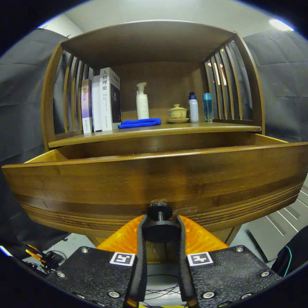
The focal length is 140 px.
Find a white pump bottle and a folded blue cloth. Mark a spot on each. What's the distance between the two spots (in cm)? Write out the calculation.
White pump bottle: at (141, 102), depth ≈ 46.8 cm
Folded blue cloth: at (140, 123), depth ≈ 44.8 cm
Gap in the image plane ≈ 10.2 cm
Depth gap = 46.8 − 44.8 = 2.0 cm
Total distance = √(gap in the image plane² + depth gap²) = √(10.2² + 2.0²) = 10.4 cm
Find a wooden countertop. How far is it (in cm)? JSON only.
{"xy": [158, 129], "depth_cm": 27.2}
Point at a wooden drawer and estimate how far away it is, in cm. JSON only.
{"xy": [158, 179], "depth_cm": 14.5}
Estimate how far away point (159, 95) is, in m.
0.563
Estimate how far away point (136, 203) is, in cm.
15.3
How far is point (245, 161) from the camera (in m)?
0.143
